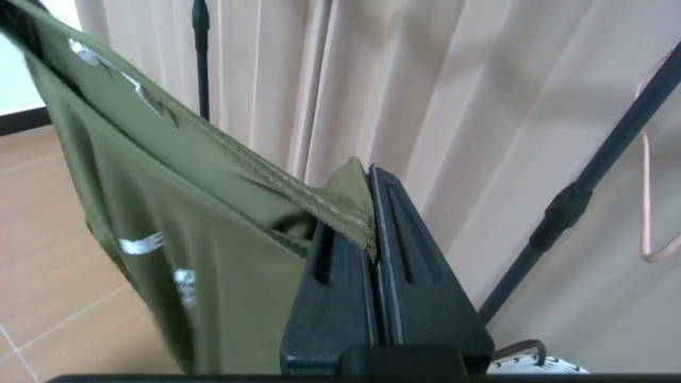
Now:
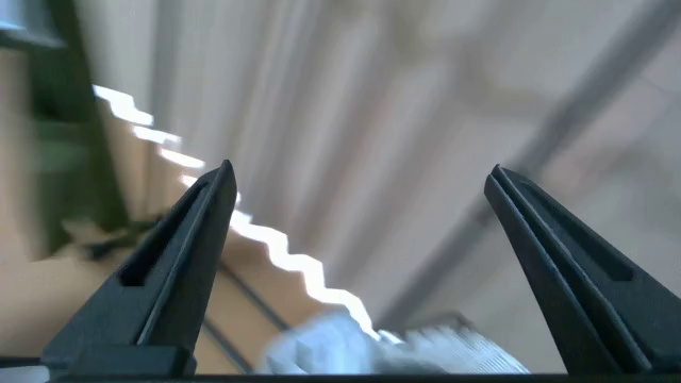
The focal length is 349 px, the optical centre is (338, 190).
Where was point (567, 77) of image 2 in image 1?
[619, 70]
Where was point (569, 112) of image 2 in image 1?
[628, 106]
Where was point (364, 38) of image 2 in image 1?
[390, 67]
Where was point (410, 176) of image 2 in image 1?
[459, 193]
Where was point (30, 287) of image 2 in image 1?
[119, 342]
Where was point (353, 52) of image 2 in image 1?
[382, 81]
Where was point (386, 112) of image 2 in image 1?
[424, 133]
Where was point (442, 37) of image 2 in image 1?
[470, 52]
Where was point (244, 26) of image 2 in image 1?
[274, 73]
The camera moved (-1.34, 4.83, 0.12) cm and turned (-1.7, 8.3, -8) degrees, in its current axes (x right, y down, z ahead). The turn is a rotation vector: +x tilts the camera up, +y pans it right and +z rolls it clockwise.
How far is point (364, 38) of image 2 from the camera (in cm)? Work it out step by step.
In image 1: (390, 67)
Lens distortion: small
Corrected for the turn = (390, 67) rotated by (1.7, -8.3, 8) degrees = (357, 62)
Parallax in y = 62 - 38 = 24 px
Pixels from centre = 62 - 190 = -128 px
Depth = (focal length * move down - pixels from centre * move ahead) / parallax = (349 * 4.83 - (-128) * 0.12) / 24 = (1685.67 - (-15.36)) / 24 = 1701.03 / 24 = 70.9 cm
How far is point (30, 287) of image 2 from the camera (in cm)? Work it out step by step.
In image 1: (119, 342)
Lens distortion: small
Corrected for the turn = (119, 342) rotated by (1.7, -8.3, 8) degrees = (23, 308)
Parallax in y = 308 - 287 = 21 px
Pixels from centre = 308 - 190 = 118 px
Depth = (focal length * move down - pixels from centre * move ahead) / parallax = (349 * 4.83 - 118 * 0.12) / 21 = (1685.67 - 14.16) / 21 = 1671.51 / 21 = 79.6 cm
